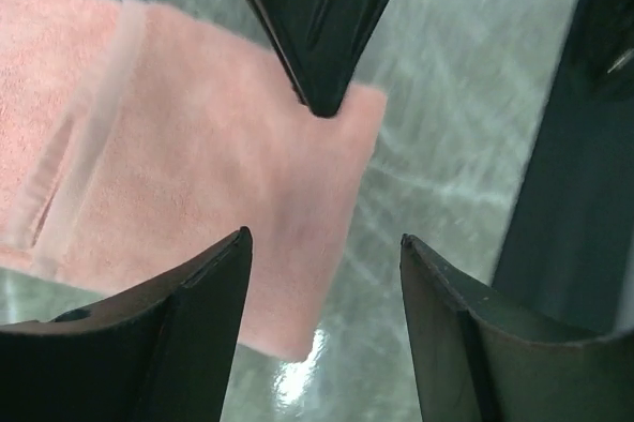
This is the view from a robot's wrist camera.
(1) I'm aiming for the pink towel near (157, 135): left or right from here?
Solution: Looks like left.
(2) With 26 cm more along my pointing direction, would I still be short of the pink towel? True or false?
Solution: false
